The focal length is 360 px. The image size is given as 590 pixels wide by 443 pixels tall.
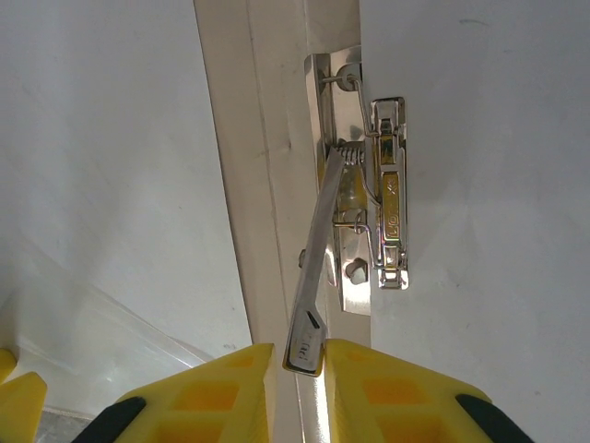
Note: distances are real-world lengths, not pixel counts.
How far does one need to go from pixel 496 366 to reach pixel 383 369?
0.101m

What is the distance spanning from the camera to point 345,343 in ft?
0.287

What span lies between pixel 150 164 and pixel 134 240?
0.040 m

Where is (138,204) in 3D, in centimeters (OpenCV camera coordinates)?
(-6.9, -0.8, 15.7)

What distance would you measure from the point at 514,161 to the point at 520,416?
112mm

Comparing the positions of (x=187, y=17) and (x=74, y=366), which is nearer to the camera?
(x=187, y=17)

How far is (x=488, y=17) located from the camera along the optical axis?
0.337 ft

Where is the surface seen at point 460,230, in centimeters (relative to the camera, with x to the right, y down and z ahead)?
(5.9, 0.3, 12.8)

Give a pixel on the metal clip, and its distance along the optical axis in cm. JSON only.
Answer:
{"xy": [380, 222], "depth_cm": 13.2}

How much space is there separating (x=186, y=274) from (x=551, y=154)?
14.9 cm

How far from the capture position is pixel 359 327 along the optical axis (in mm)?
155

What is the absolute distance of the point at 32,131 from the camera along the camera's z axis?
156 millimetres

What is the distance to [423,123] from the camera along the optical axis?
11.8 cm

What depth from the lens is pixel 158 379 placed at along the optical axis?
0.202 meters

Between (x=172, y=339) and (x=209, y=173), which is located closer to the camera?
(x=209, y=173)

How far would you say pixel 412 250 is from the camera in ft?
0.445

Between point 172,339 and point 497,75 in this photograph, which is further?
point 172,339

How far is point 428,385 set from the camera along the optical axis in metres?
0.067
